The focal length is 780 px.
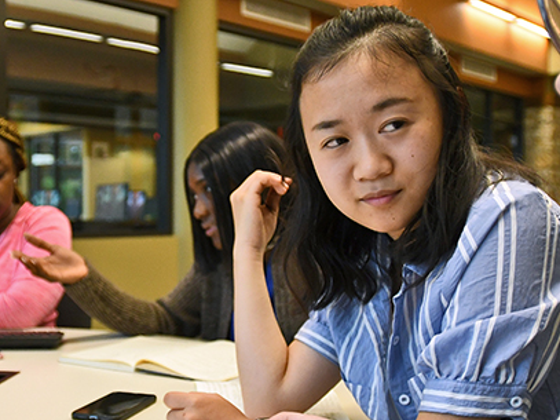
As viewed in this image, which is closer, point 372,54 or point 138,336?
point 372,54

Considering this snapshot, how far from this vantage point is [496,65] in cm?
934

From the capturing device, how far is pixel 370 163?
1.18 meters

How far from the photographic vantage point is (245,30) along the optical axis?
224 inches

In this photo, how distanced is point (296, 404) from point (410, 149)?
0.49 m

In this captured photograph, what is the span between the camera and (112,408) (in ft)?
4.23

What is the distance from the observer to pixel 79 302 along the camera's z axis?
7.22 ft

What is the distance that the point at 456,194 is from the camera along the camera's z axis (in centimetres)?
121

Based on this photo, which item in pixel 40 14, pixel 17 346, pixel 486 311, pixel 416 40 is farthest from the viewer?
pixel 40 14

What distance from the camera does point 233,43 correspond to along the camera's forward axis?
219 inches

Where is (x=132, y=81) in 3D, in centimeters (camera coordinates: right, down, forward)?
(-95, -81, 494)

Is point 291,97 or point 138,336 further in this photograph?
point 138,336

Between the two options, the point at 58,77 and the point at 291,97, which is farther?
the point at 58,77

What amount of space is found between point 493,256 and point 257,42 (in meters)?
4.96

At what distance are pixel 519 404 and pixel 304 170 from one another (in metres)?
0.54

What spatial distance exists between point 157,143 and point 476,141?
3.94 meters

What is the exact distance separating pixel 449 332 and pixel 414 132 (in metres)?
0.31

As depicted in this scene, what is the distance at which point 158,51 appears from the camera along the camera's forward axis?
16.7 feet

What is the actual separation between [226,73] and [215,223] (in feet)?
11.1

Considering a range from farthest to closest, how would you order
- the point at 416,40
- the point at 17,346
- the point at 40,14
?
the point at 40,14 → the point at 17,346 → the point at 416,40

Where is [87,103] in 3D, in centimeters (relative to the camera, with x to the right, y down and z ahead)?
(-119, -65, 470)

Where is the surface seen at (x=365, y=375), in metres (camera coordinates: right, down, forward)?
(0.14, 0.28, 1.32)

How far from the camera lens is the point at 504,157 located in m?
1.35
